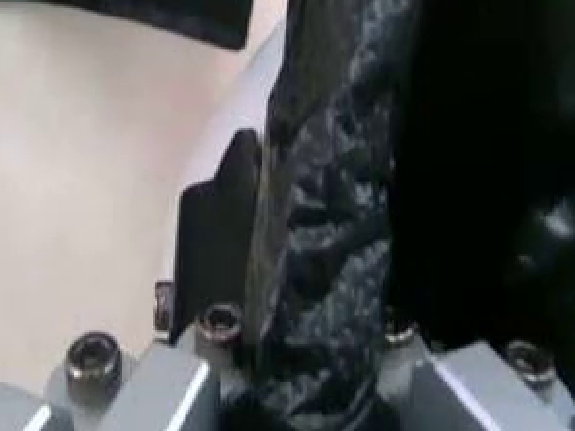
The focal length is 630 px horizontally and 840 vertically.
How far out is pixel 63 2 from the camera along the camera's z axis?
352 millimetres

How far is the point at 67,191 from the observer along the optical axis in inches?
16.28

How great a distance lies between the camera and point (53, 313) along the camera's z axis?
1.463 feet

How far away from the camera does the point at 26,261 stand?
41.9cm

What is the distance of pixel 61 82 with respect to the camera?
0.383m

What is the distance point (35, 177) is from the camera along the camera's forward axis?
39.8cm

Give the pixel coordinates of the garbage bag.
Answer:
[350,88]

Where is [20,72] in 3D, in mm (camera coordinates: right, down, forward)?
(-164, -66, 367)

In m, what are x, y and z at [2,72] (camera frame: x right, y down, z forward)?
(-0.173, -0.065, 0.362)

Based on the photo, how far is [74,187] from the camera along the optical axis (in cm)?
41.6

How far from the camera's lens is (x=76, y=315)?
45.6 centimetres
